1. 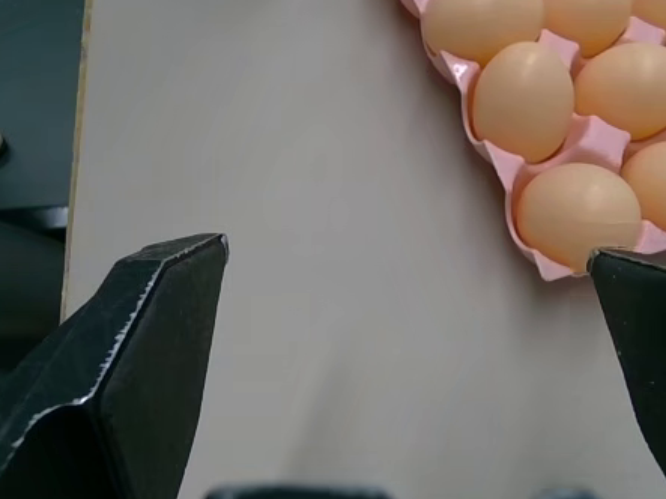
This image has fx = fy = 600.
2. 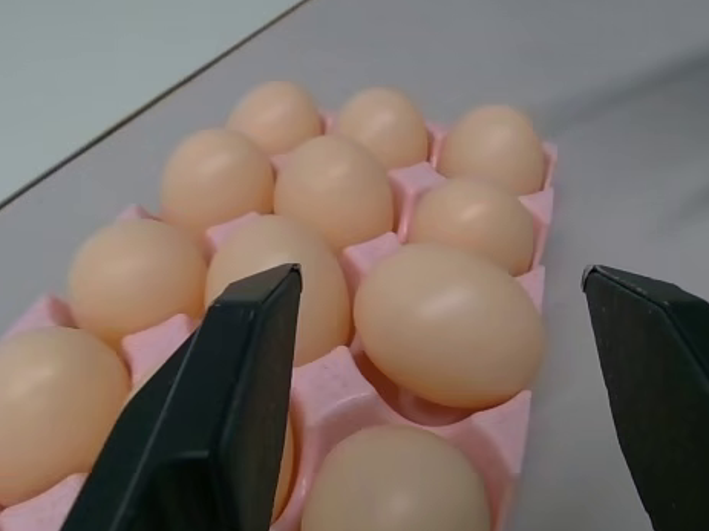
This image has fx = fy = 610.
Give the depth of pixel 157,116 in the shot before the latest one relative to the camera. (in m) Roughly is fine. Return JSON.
{"answer_m": 0.26}

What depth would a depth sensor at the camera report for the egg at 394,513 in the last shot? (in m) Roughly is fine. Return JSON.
{"answer_m": 0.11}

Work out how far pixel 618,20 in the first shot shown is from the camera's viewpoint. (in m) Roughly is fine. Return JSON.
{"answer_m": 0.24}

